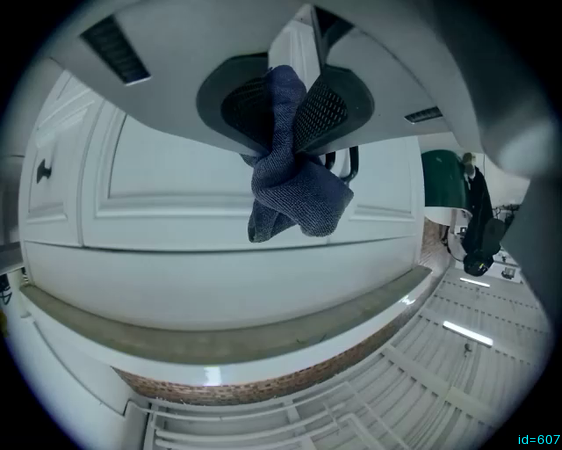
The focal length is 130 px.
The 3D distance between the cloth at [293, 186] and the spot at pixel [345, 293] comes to 18 cm.
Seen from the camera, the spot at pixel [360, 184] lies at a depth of 17 cm.
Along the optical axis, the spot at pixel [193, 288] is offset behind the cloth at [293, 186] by 3 cm.
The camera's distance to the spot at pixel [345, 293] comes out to 18 cm.
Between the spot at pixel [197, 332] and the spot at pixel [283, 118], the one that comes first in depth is the spot at pixel [283, 118].
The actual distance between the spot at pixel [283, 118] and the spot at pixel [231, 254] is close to 13 cm.
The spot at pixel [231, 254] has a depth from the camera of 12 cm.
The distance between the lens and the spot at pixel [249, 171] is 12 cm.
